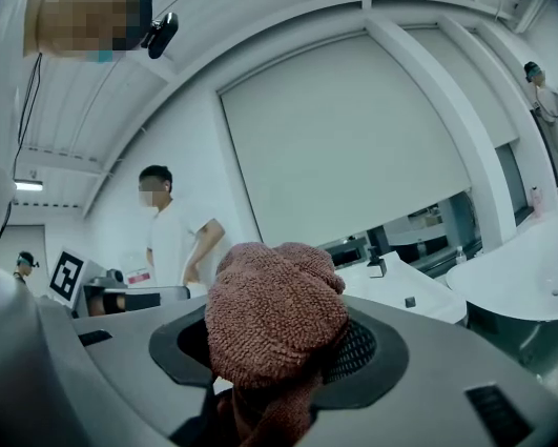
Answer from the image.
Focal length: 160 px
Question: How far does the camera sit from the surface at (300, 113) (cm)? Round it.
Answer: 101

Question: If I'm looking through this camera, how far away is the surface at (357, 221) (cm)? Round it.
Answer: 93

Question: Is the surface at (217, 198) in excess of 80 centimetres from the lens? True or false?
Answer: True

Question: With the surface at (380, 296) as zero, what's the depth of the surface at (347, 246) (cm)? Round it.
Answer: 97

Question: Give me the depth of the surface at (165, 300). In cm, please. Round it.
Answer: 16

